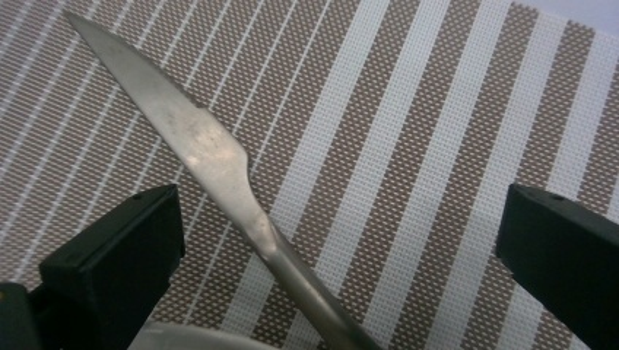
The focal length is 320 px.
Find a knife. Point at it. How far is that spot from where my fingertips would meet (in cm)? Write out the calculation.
Where the fingertips would meet: pixel (334, 193), depth ≈ 11.2 cm
Knife: pixel (209, 150), depth ≈ 12.1 cm
Ahead = object depth − fingertip depth = 12.1 − 11.2 = 0.9 cm
Right of the fingertips ≈ -4.7 cm
Down from the fingertips ≈ -1.6 cm
Straight-line distance = √(ahead² + right² + down²) = √(0.9² + (-4.7)² + (-1.6)²) = 5.0 cm
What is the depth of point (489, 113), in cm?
12.1
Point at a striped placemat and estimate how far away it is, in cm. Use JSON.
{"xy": [399, 105], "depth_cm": 12.2}
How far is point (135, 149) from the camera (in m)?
0.12
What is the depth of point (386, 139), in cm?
12.0
